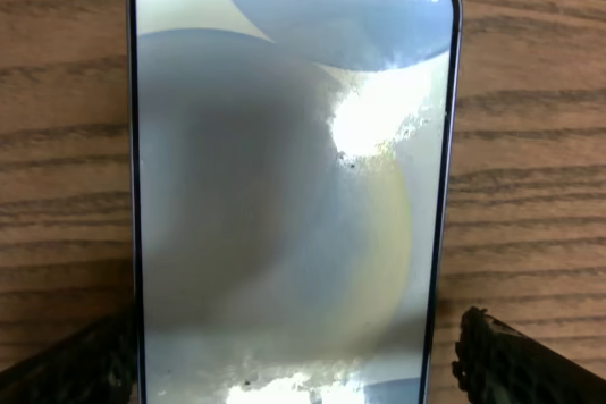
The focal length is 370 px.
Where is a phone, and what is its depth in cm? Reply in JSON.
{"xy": [293, 86], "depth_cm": 8.9}
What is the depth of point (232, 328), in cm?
9.7
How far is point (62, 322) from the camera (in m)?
0.10
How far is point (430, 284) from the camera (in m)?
0.10
